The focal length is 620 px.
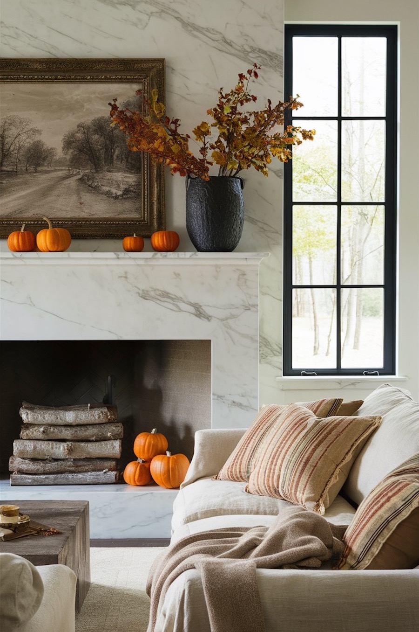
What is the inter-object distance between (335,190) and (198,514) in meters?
2.37

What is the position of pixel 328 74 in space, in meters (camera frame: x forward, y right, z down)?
(3.85, 0.74, -1.50)

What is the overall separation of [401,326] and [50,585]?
9.54ft

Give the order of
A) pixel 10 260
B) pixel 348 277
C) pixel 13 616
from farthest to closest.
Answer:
pixel 348 277, pixel 10 260, pixel 13 616

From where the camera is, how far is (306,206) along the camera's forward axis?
388cm

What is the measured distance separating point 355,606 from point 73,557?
4.33ft

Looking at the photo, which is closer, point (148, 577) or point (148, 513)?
point (148, 577)

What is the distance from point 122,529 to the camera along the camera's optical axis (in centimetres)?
328

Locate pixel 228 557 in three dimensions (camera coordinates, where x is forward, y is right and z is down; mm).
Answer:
(1500, 47, 585)

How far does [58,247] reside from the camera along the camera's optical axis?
3.31 meters

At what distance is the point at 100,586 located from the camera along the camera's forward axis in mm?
2625

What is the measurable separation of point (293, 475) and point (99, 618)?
915 millimetres

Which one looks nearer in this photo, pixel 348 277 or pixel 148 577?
pixel 148 577

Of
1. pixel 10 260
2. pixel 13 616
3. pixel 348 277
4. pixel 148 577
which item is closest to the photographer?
pixel 13 616

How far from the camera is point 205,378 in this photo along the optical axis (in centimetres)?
354

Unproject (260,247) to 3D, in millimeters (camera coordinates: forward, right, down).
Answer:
(3518, 290, -387)

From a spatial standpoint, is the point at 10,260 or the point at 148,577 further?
the point at 10,260

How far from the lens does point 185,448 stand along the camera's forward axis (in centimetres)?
361

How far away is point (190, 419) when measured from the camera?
3605 millimetres

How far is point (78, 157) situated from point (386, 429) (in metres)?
2.29

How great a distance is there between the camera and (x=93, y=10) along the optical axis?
135 inches

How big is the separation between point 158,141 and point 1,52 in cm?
112

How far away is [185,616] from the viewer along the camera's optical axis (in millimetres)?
1219
